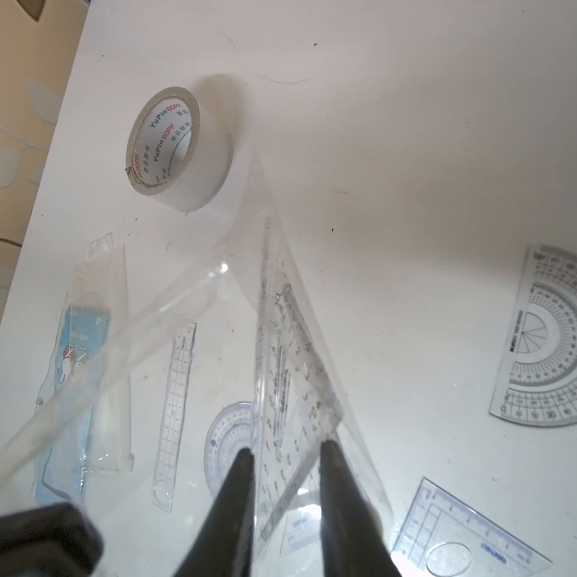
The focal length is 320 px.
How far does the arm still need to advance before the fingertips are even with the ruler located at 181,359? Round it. Approximately 18 centimeters.
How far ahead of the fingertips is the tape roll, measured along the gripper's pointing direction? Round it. Approximately 23 centimeters.
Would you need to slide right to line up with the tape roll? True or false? False.
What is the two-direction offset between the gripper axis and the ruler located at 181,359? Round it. Left: 10 centimeters and down: 11 centimeters.
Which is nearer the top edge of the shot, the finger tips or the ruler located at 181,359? The ruler located at 181,359.
